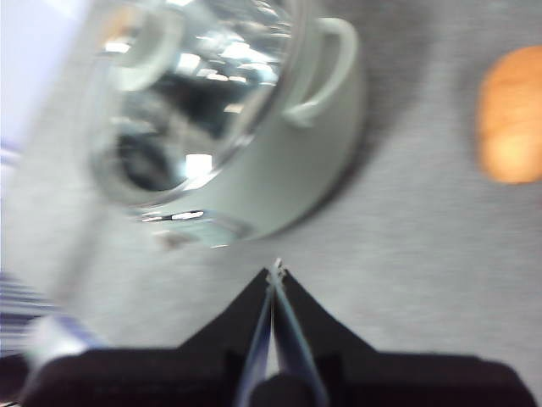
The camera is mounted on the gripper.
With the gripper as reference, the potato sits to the right.
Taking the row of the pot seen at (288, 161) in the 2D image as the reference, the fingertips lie below it.
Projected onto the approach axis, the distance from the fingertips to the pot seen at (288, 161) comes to 0.165 metres.
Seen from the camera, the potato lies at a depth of 0.245 metres.
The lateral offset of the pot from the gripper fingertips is 0.009 metres right.
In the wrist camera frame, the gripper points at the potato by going up.
